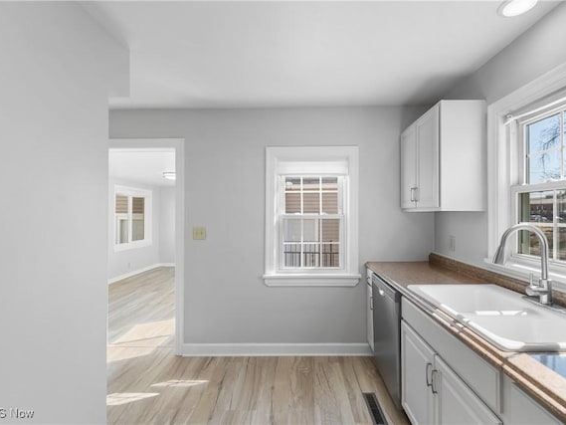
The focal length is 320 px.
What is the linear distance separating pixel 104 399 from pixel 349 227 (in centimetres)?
230

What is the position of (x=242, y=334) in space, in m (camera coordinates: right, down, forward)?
(-0.40, 1.21, 3.17)

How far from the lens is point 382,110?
311 cm

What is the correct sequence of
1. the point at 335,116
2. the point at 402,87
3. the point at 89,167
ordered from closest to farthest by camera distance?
1. the point at 89,167
2. the point at 402,87
3. the point at 335,116

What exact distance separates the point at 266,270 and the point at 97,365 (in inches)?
65.4

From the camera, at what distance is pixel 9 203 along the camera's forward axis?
1.20m

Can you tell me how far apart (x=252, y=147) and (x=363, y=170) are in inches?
44.4

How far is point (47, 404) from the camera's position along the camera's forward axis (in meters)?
1.38

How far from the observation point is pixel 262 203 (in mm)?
3178

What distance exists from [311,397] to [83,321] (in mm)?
1676

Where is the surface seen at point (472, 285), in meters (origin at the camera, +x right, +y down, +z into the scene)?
(1.23, 0.47, 2.01)

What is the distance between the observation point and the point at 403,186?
301cm

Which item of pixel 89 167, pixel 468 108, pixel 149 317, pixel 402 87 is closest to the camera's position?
pixel 89 167

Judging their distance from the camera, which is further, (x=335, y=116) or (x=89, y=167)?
(x=335, y=116)

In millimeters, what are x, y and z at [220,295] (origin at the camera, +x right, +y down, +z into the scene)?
(-615, 817, 3188)

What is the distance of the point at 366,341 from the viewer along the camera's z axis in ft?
10.2

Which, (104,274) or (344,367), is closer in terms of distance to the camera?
(104,274)

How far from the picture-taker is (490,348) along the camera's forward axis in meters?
1.08

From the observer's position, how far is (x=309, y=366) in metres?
2.88

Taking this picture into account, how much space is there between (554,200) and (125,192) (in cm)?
777

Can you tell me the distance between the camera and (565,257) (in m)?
1.64

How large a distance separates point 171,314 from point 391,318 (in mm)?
3395
